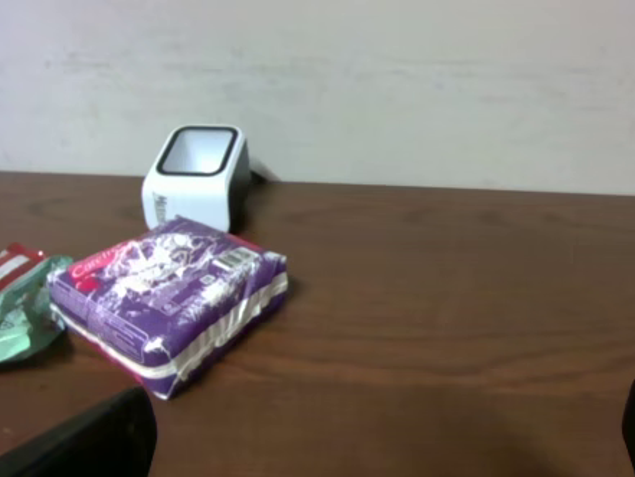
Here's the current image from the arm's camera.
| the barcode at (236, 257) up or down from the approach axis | Down |
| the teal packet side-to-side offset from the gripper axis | Left: 242 mm |
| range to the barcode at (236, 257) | 345 mm |
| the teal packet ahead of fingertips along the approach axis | 182 mm |
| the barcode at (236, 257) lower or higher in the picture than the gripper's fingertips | Higher |
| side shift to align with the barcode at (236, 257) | Left: 108 mm |
